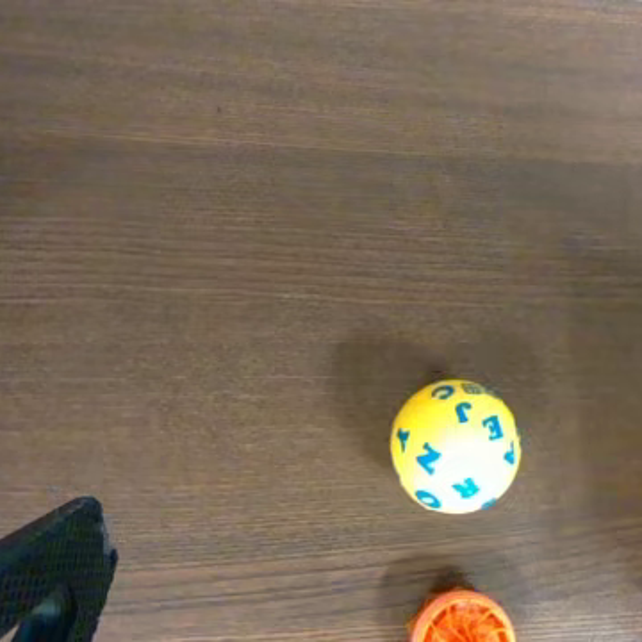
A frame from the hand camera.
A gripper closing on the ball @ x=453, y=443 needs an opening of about 6.3 centimeters.
